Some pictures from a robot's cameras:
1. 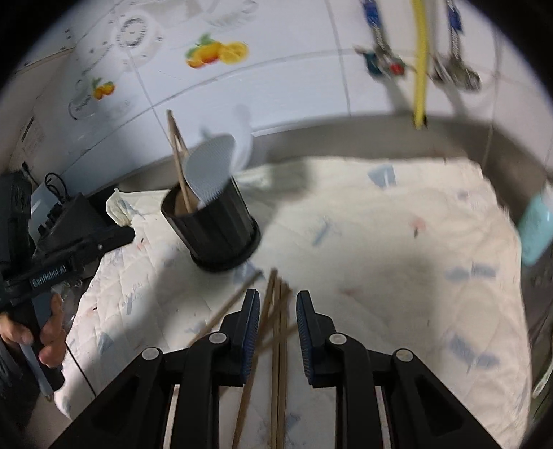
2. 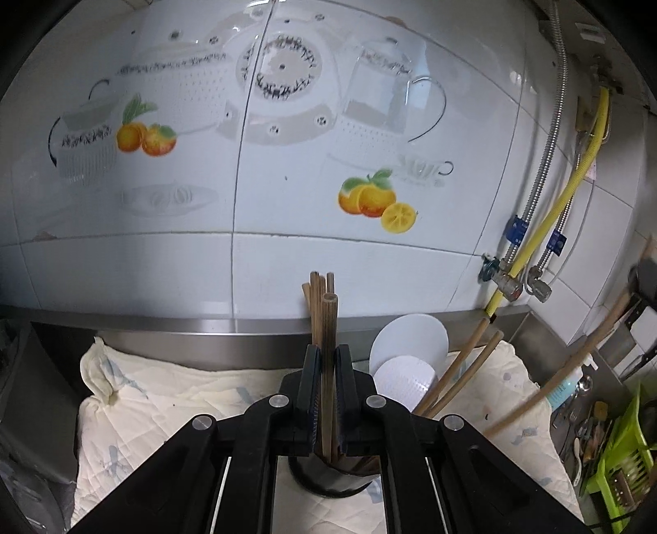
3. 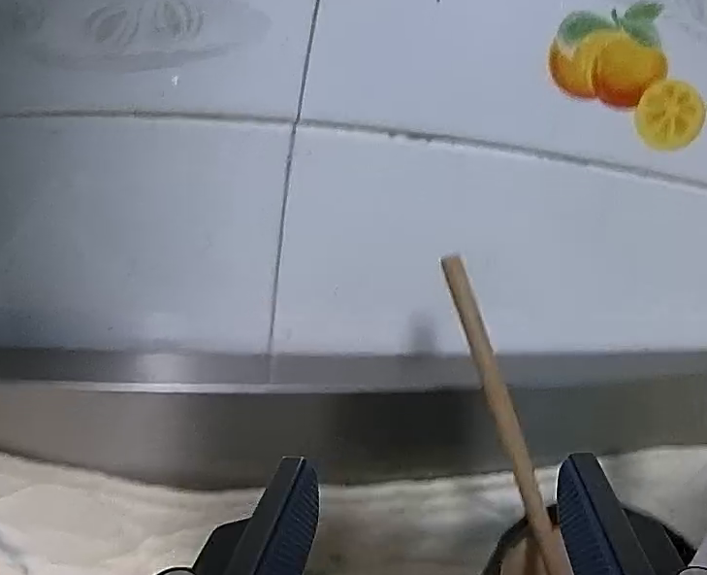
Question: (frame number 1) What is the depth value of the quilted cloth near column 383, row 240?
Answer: Roughly 268 mm.

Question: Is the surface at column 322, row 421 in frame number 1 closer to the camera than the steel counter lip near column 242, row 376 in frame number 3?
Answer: Yes.

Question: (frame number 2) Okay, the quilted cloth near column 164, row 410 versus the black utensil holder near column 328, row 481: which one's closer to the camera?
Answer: The black utensil holder.

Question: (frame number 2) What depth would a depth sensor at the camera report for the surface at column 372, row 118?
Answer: Roughly 200 mm.

